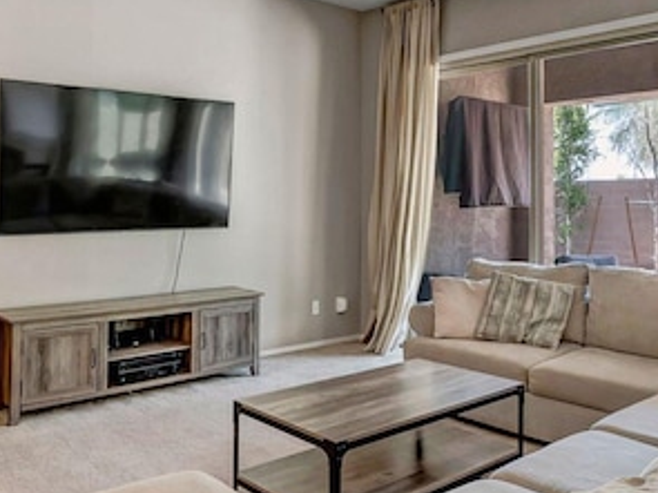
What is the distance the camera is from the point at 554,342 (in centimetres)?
369

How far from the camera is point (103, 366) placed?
12.3ft

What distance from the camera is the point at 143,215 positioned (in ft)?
13.6

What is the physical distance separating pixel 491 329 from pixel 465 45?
90.9 inches

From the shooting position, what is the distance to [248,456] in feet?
10.3

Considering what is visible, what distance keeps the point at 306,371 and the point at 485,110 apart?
2481 millimetres

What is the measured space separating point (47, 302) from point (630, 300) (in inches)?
135

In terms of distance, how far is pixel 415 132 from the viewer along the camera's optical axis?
17.0 feet

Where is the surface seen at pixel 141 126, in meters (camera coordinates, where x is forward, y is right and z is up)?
(4.08, -1.27, 0.81)

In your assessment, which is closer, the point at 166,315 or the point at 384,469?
the point at 384,469

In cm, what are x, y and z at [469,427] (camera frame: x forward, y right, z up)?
(325, 67, -87)

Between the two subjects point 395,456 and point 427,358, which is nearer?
point 395,456

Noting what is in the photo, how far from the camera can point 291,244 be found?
528 centimetres

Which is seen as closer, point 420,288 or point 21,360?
point 21,360

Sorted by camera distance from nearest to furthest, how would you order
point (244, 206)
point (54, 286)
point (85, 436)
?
1. point (85, 436)
2. point (54, 286)
3. point (244, 206)

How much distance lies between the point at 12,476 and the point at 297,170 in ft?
10.6

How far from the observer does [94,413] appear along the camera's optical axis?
3607mm

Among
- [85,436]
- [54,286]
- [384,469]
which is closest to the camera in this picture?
[384,469]

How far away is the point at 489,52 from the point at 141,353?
3.37 meters

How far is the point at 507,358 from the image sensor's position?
11.5ft

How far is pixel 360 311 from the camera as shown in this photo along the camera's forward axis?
5847 mm

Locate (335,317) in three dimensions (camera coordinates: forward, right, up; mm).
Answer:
(5678, 33, -615)

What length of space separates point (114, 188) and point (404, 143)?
7.91ft
